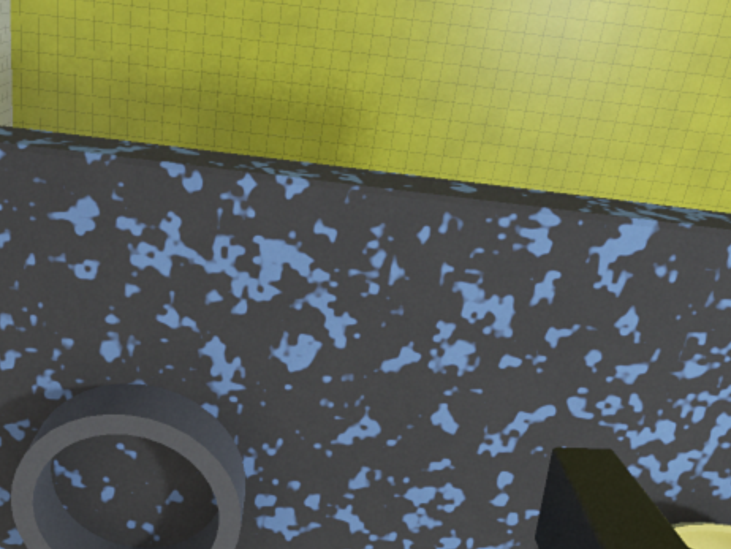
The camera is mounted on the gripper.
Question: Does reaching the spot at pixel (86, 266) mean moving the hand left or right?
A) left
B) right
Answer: A) left

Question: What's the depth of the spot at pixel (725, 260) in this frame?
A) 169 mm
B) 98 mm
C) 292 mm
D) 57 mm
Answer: C) 292 mm

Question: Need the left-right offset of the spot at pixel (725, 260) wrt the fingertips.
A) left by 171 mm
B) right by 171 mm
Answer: B) right by 171 mm

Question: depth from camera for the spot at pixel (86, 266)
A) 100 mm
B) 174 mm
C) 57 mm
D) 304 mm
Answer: D) 304 mm

